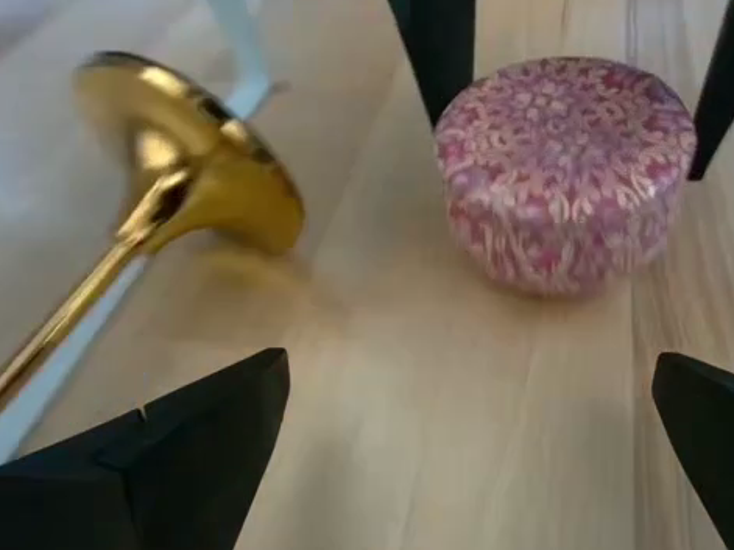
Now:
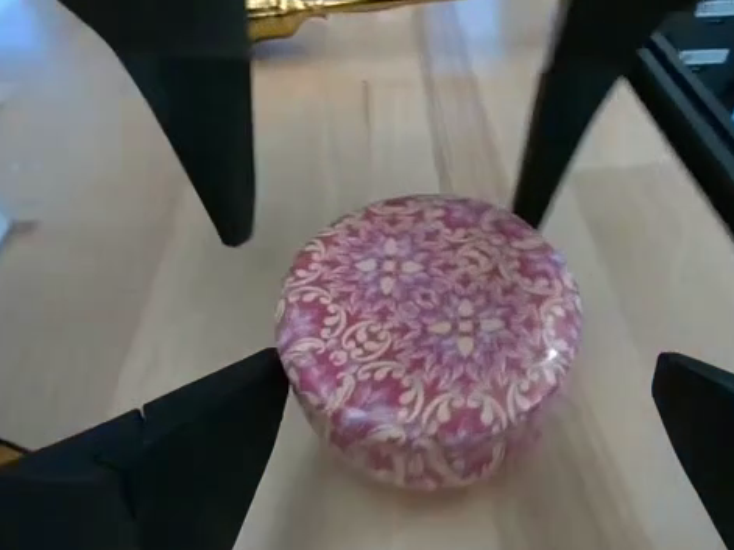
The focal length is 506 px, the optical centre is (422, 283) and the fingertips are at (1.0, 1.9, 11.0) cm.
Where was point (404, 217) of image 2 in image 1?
[571, 69]
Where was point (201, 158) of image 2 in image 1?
[415, 24]
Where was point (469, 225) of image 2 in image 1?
[624, 86]
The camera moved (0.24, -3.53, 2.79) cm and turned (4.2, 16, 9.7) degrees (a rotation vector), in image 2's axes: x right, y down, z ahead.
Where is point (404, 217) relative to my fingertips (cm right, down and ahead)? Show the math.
Same point in image 1: (571, 69)
Lens distortion: small
With the camera's turn undone = (571, 69) rotated by (-4.2, -16, -9.7) degrees = (392, 108)
Shift in y = 108 - 217 = -109 px
Pixels from centre = 108 - 283 = -175 px
Depth = (focal length · move down - pixels from centre · move ahead) / shift = (506 · (-3.53) - (-175) · 2.79) / (-109) = (-1786.18 - (-488.25)) / (-109) = -1297.93 / (-109) = 11.9 cm
Right of the camera = (x - centre x) · depth / focal length = (404 - 422) · 11.9 / 506 = -0.4 cm
Down from the camera = (y - centre y) · depth / focal length = (217 - 283) · 11.9 / 506 = -1.6 cm
From the fingertips = (right, down, depth) - fingertips = (-0.4, -1.6, 11.9) - (1.0, 1.9, 11.0) = (-1.4, -3.5, 0.9) cm
If I closed now, would that point be between the fingertips? no
